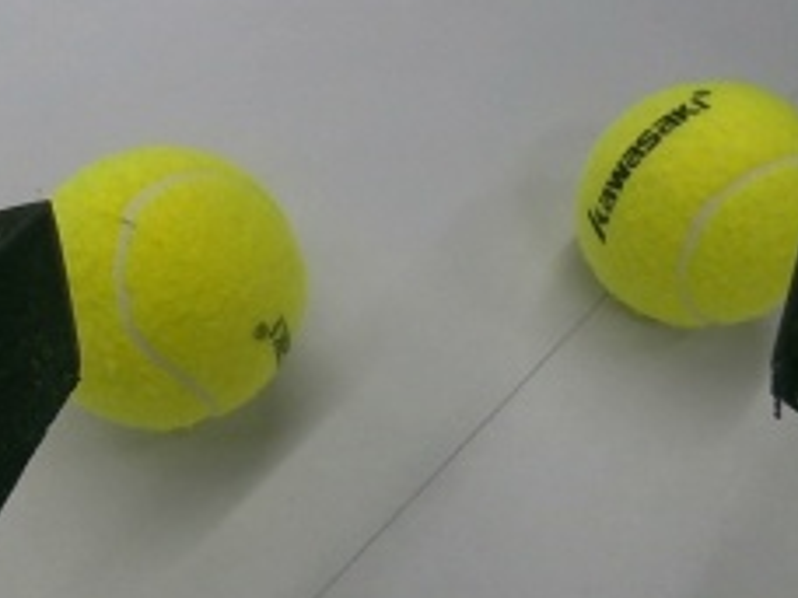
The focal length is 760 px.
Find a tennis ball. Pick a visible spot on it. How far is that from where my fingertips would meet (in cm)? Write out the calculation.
Where the fingertips would meet: pixel (410, 267), depth ≈ 10.8 cm
Tennis ball: pixel (708, 169), depth ≈ 18.1 cm
Ahead = object depth - fingertip depth = 18.1 - 10.8 = 7.3 cm
Right of the fingertips ≈ 7.4 cm
Down from the fingertips ≈ -2.7 cm
Distance = sqrt(ahead^2 + right^2 + down^2) = sqrt(7.3^2 + 7.4^2 + (-2.7)^2) = 10.7 cm
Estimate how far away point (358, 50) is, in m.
0.284
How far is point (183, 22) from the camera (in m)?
0.285
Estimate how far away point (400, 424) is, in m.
0.204
